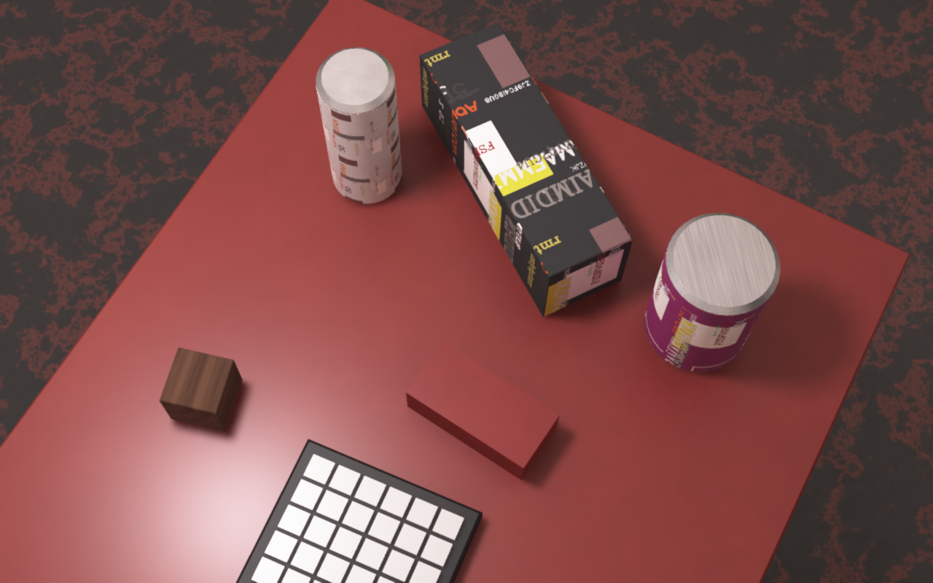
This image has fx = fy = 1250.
the surface at (x=727, y=52) depth value - 197.1 cm
the can at (x=361, y=124) depth (from camera) - 84.3 cm
z offset the surface at (x=534, y=72) from the box at (x=523, y=170) - 106.9 cm
the surface at (x=534, y=72) distance from the box at (x=523, y=170) - 110.1 cm
the cube at (x=201, y=389) camera depth - 84.6 cm
the surface at (x=444, y=400) depth from viewpoint - 85.5 cm
